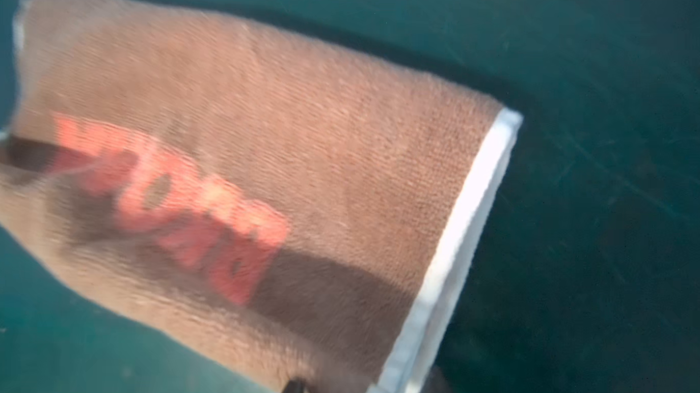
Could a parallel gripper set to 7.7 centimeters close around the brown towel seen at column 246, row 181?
no

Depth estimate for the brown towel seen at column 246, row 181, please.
I'd estimate 5.4 inches.

